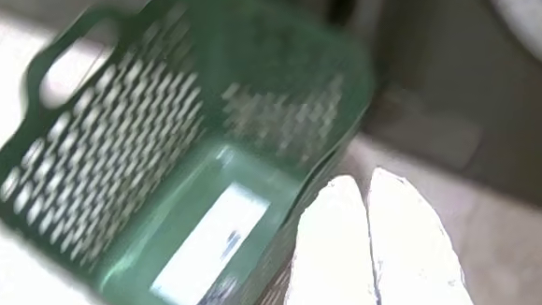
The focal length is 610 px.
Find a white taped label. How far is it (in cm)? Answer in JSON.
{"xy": [202, 256], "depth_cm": 90.2}
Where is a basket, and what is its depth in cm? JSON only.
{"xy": [156, 180], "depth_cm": 89.4}
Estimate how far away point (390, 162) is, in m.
0.989
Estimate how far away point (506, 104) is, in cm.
79.6
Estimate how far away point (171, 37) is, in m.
0.755
